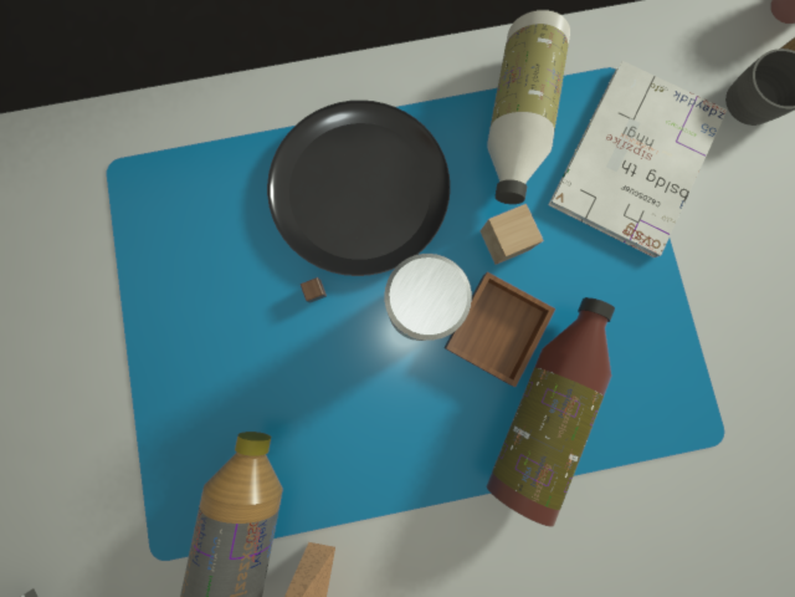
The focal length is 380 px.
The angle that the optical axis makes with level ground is 83°.
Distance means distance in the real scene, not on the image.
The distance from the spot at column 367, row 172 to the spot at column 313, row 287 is 14.2 cm.
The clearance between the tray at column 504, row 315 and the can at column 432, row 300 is 0.9 cm.
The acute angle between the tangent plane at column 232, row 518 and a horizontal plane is 11°.
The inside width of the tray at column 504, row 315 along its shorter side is 6.8 cm.
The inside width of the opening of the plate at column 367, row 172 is 19.3 cm.
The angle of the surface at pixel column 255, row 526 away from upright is 46°.
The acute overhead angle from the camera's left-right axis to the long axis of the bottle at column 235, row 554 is 81°.
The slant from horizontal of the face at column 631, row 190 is 0°.
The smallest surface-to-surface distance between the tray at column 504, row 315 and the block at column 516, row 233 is 1.7 cm.
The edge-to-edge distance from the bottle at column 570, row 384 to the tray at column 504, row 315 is 0.6 cm.
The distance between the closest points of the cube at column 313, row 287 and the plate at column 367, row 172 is 1.0 cm.
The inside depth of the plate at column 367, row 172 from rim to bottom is 1.1 cm.
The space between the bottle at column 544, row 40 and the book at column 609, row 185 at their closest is 3.2 cm.
